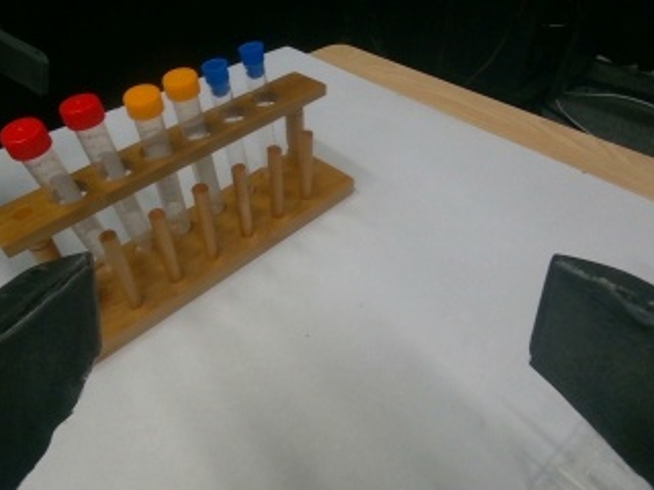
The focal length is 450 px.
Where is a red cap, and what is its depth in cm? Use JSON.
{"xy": [25, 137], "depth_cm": 21.1}
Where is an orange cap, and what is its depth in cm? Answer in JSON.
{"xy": [142, 96], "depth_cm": 24.5}
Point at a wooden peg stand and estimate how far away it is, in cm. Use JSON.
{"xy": [150, 280], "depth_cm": 29.5}
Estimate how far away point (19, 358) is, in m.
0.064
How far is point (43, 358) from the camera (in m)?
0.070
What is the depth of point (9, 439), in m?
0.062
